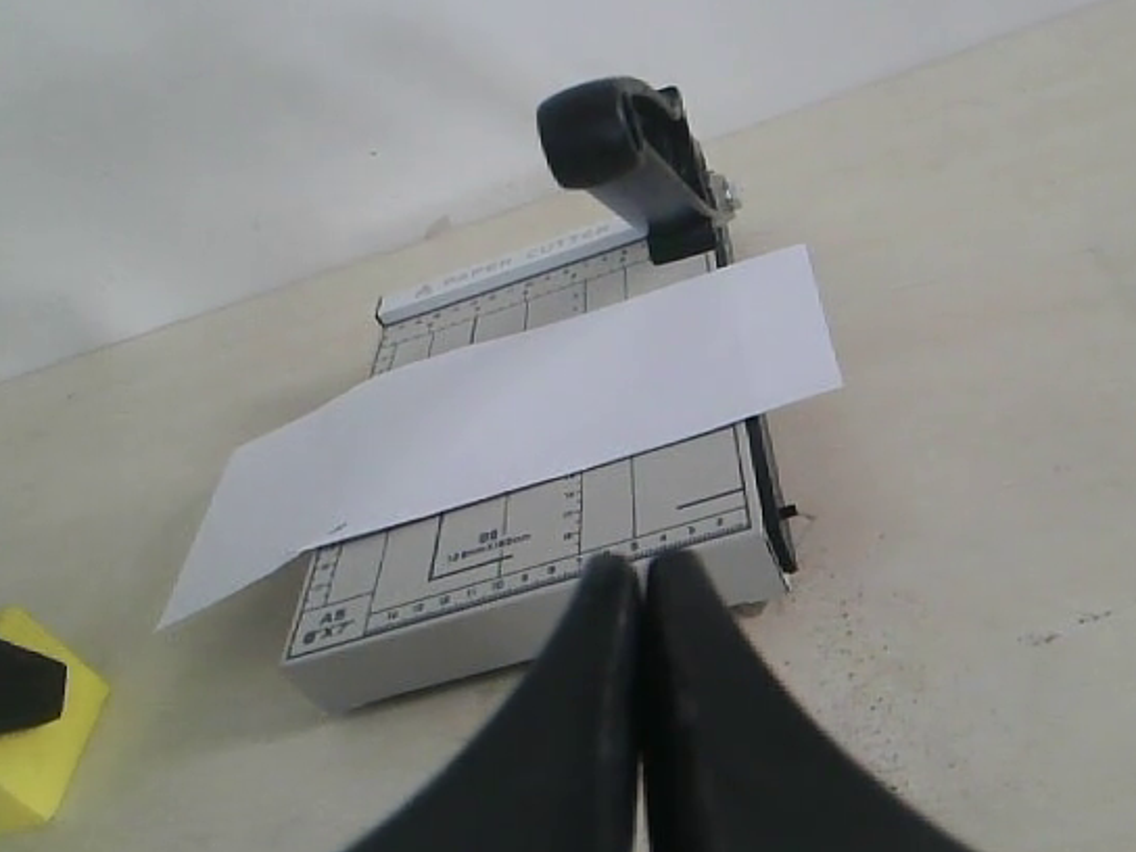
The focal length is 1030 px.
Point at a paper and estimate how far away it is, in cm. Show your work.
Position in the image: (462, 427)
Endpoints: (201, 525), (819, 306)
Apparent span = sqrt((819 - 201)**2 + (525 - 306)**2) = 656 px
Physical span ~ 28.0 cm
Distance = focal length * physical span / apparent span = 1030 * 28.0 / 656 = 44.0 cm
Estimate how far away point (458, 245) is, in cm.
64.6
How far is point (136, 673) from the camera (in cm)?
44.4
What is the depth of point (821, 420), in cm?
41.2
